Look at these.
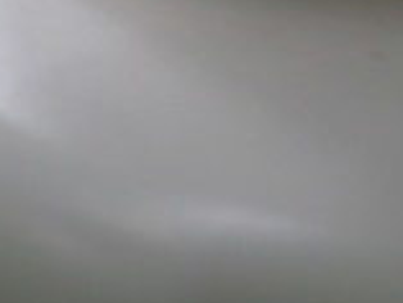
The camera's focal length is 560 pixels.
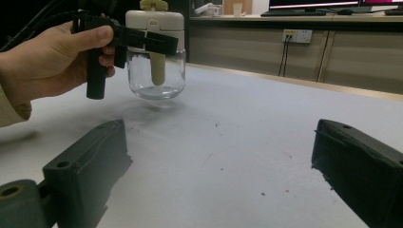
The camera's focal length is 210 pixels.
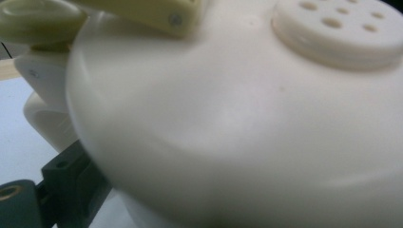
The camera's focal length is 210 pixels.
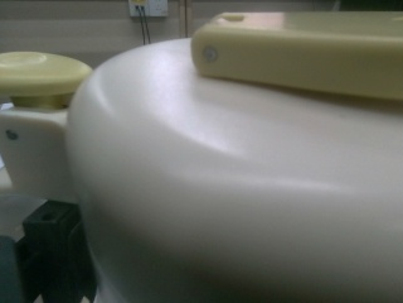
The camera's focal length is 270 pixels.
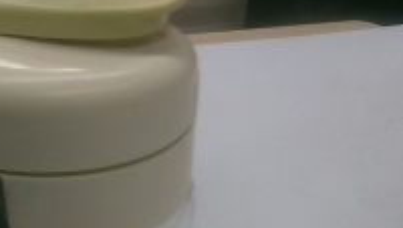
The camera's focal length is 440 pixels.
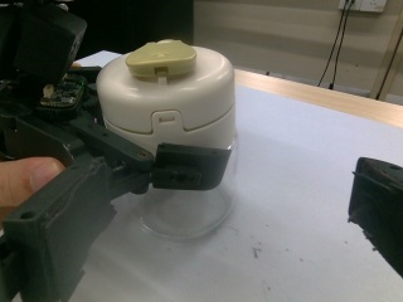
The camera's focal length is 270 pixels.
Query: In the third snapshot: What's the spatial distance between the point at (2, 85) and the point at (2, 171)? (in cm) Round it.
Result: roughly 12 centimeters
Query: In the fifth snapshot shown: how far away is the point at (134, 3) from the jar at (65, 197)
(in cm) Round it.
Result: roughly 5 centimeters
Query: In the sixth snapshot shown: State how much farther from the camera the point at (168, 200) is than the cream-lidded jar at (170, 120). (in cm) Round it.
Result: roughly 9 centimeters
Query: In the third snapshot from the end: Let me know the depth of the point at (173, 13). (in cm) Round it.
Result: roughly 132 centimeters
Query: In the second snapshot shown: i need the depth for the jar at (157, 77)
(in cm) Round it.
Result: roughly 29 centimeters
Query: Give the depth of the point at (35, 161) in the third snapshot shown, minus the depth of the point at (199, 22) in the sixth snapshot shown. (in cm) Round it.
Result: -146 centimeters
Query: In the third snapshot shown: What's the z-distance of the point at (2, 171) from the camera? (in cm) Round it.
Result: roughly 13 centimeters
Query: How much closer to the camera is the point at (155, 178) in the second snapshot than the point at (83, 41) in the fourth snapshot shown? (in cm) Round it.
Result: 106 centimeters
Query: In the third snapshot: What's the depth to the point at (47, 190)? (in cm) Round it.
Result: roughly 6 centimeters
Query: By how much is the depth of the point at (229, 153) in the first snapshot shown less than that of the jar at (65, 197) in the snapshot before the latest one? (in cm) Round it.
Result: 6 centimeters
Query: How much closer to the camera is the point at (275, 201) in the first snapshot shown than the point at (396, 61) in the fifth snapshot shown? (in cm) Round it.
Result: 49 centimeters
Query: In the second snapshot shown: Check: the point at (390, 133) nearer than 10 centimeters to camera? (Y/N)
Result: N
